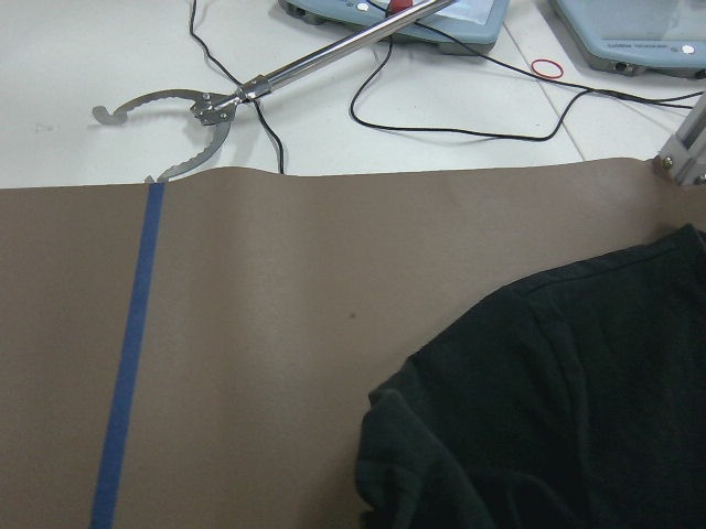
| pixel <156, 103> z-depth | 0.56 m |
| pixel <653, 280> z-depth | 0.31 m |
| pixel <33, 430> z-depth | 0.25 m |
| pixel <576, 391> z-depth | 0.27 m |
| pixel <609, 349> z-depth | 0.29 m |
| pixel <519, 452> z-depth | 0.25 m |
